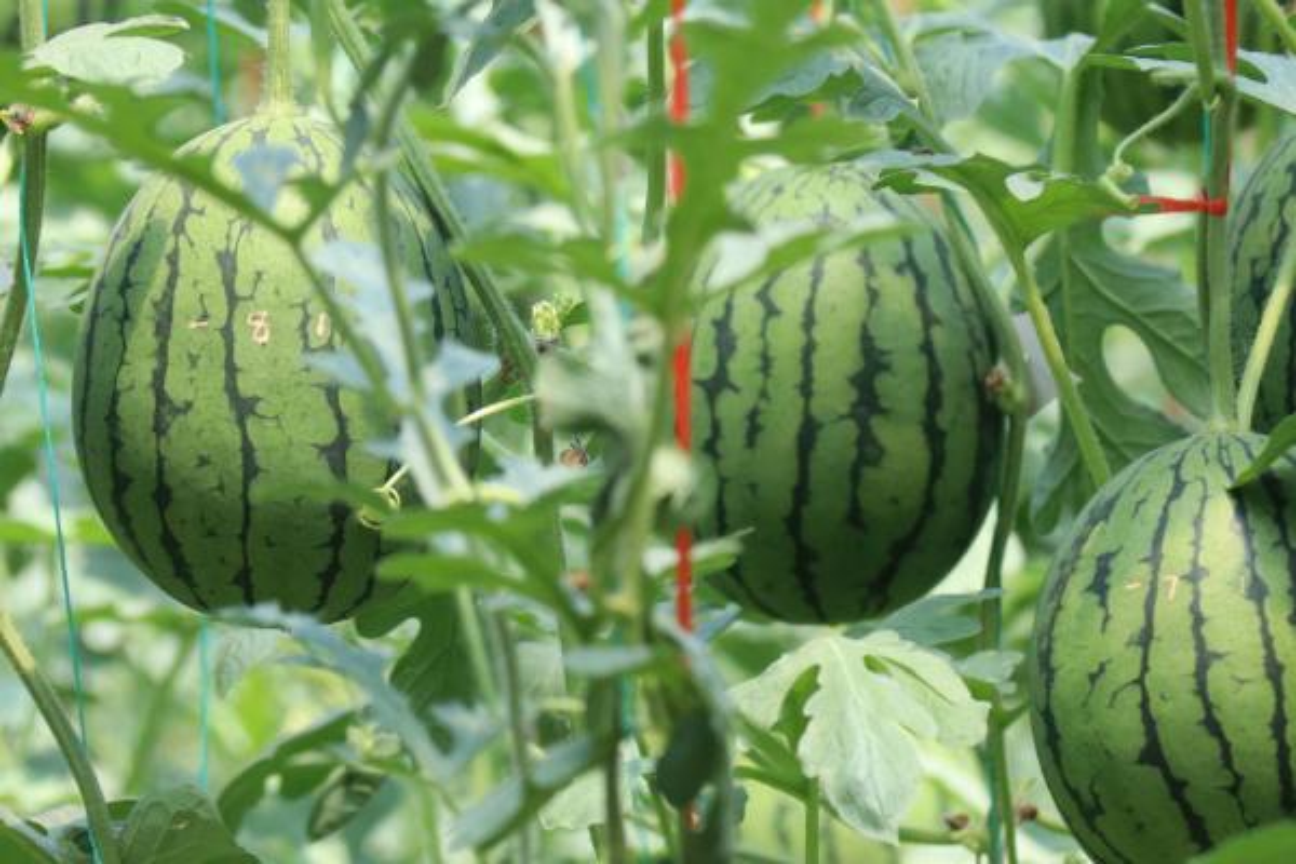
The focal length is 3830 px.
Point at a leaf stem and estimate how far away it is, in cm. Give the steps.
Pixel: (1059, 370)
Opposite edges: (996, 227), (1104, 482)
Size in the image = √((1104 - 996)² + (482 - 227)²) = 277 px
Physical size ≈ 12.4 cm
Distance from the camera = focal length × physical size / size in the image = 3830 × 12.4 / 277 = 171.5 cm
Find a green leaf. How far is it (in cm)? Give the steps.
Pixel: (1085, 351)
Opposite edges: (1083, 500), (1126, 258)
Size in the image = √((1126 - 1083)² + (500 - 258)²) = 246 px
Physical size ≈ 12.5 cm
Distance from the camera = focal length × physical size / size in the image = 3830 × 12.5 / 246 = 194.6 cm
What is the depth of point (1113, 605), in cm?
157.1
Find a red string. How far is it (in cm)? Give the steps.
Pixel: (1186, 206)
Opposite edges: (1139, 201), (1227, 208)
Size in the image = √((1227 - 1139)² + (208 - 201)²) = 88 px
Physical size ≈ 3.8 cm
Distance from the camera = focal length × physical size / size in the image = 3830 × 3.8 / 88 = 165.4 cm
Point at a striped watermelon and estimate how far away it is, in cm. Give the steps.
Pixel: (234, 387)
Opposite edges: (230, 603), (247, 119)
Size in the image = √((247 - 230)² + (603 - 119)²) = 484 px
Physical size ≈ 20.4 cm
Distance from the camera = focal length × physical size / size in the image = 3830 × 20.4 / 484 = 161.4 cm
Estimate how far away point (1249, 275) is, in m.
1.753
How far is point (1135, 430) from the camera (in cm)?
191.6
